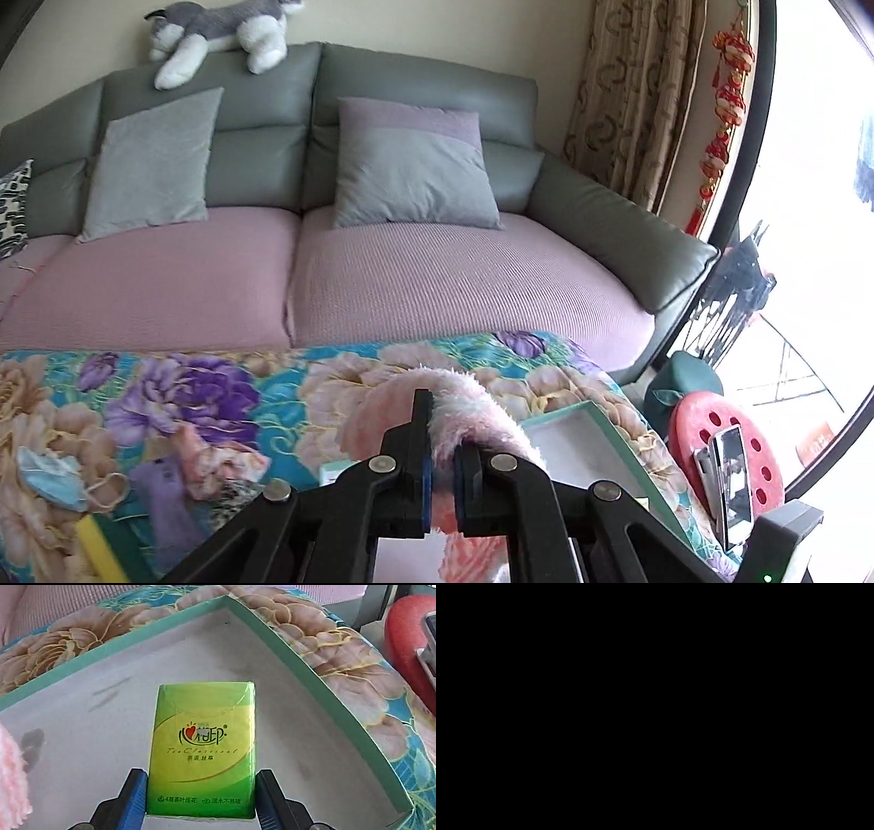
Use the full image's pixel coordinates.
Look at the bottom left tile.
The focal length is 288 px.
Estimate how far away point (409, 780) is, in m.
0.14
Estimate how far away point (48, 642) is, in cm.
32.7
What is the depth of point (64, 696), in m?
0.24
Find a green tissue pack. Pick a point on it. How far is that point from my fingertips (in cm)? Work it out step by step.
Where the fingertips would meet: at (200, 779), depth ≈ 12.9 cm
Green tissue pack: at (202, 745), depth ≈ 12.0 cm
Ahead = object depth − fingertip depth = 12.0 − 12.9 = -0.9 cm
Right of the fingertips ≈ 0.1 cm
Down from the fingertips ≈ -1.8 cm
Distance = √(ahead² + right² + down²) = √((-0.9)² + 0.1² + (-1.8)²) = 2.0 cm
